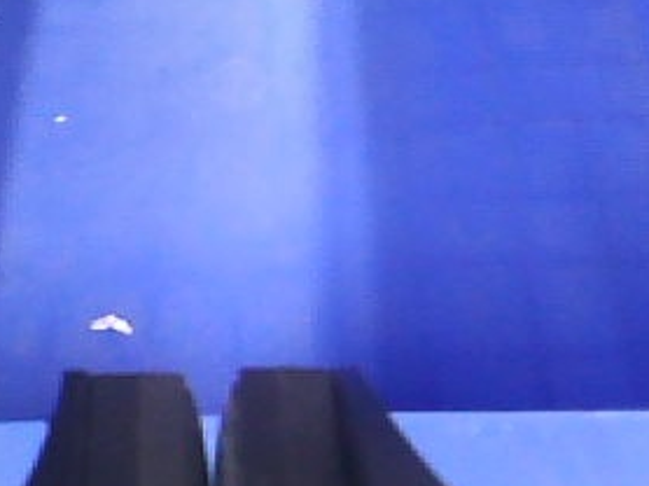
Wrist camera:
[request] How much distance separates the camera from the point at (631, 80)? [centimetres]
[reply] about 44.4 cm
[request] From this vantage point, how far off is the point at (577, 372)? [centimetres]
[reply] about 37.7 cm
[request] So how far away from us is the point at (370, 101) in this picture? [centimetres]
[reply] about 44.2 cm
[request] Of the point at (110, 73) and the point at (75, 337), which one is farther from the camera?
[reply] the point at (110, 73)
[request] camera to the point at (596, 330) distance pls
[centimetres]
[reply] about 38.5 cm
[request] Estimate depth: the point at (563, 272). [centimetres]
[reply] about 39.8 cm
